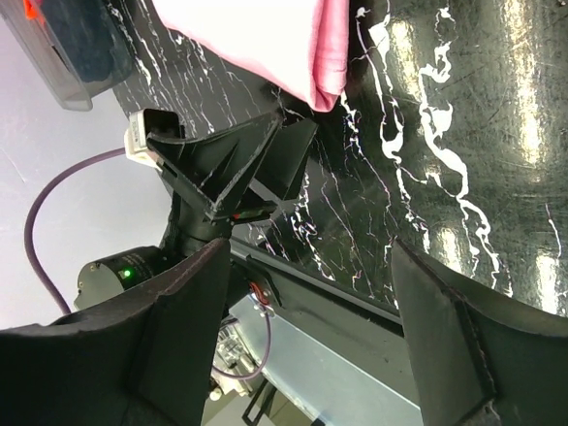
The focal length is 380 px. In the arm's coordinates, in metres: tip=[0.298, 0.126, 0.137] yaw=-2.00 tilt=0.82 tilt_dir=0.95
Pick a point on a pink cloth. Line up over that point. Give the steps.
Pink cloth: pixel (272, 16)
Where the gripper would land: (474, 125)
Gap right in the image ≈ -0.134 m
Gap up in the image ≈ 0.038 m
Image right, in the arm's axes = (cos(yaw), sin(yaw)) = (cos(-2.00), sin(-2.00)) = (-0.416, -0.909)
Image up, in the arm's axes = (-sin(yaw), cos(yaw)) = (0.909, -0.416)
Move = gap right * image right + gap up * image up = -0.134 * (-0.416, -0.909) + 0.038 * (0.909, -0.416) = (0.090, 0.106) m
Target = tip + move = (0.298, 0.126) + (0.090, 0.106) = (0.388, 0.232) m
Distance to move = sqrt(0.090^2 + 0.106^2) = 0.139 m
Lined up to begin with (within 0.02 m)? 0.139 >= 0.02, so no
